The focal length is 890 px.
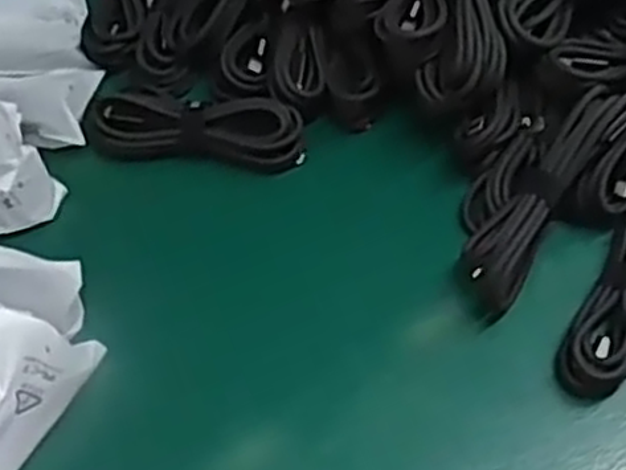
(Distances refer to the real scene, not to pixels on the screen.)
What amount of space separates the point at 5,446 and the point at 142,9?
0.250 meters

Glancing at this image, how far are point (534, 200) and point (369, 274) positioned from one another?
0.093 m

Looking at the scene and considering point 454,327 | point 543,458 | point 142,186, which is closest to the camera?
point 543,458

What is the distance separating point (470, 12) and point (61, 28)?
222 mm

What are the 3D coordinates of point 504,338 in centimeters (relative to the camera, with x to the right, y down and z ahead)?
(9.1, 4.9, 41.7)

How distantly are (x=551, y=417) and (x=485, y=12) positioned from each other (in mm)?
194

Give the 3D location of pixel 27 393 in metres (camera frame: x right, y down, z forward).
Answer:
(-0.119, 0.066, 0.379)

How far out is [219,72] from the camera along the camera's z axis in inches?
19.02

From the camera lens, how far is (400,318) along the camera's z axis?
434 mm

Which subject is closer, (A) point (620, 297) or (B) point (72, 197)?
(A) point (620, 297)

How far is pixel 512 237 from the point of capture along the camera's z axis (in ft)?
1.284

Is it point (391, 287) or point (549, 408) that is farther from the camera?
point (391, 287)

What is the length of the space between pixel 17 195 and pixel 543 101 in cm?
26.4

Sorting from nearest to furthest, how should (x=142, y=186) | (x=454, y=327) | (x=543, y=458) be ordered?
(x=543, y=458) < (x=454, y=327) < (x=142, y=186)

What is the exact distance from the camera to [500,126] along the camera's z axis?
43.5 centimetres

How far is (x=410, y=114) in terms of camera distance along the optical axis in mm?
462

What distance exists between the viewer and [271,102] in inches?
17.90

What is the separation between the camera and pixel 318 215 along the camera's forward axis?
457mm

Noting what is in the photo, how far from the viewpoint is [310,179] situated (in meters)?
0.464

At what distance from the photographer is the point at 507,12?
0.427m

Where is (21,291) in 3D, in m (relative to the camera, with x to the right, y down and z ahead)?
(-0.130, 0.026, 0.409)
